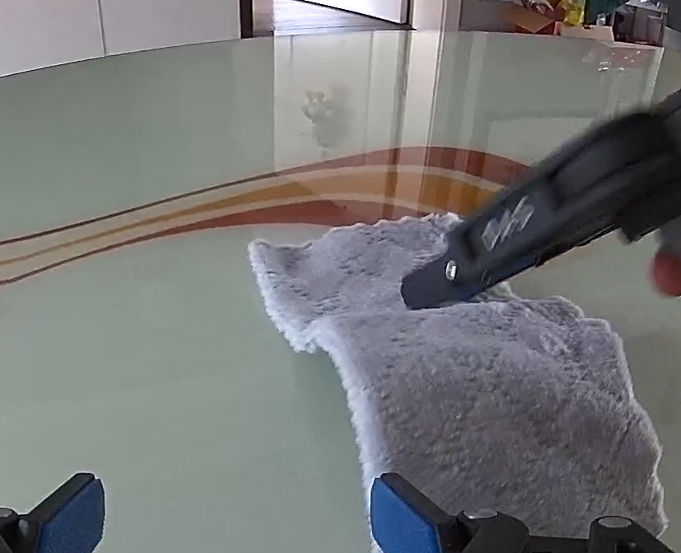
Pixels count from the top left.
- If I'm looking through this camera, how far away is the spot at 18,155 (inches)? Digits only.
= 15.6
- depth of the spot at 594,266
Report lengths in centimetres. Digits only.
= 33.6
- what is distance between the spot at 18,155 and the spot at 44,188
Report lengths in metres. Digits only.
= 0.063
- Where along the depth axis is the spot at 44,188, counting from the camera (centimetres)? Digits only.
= 36.0
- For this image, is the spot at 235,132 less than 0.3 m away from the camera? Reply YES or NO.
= NO
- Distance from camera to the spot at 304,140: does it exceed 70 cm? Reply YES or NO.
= NO
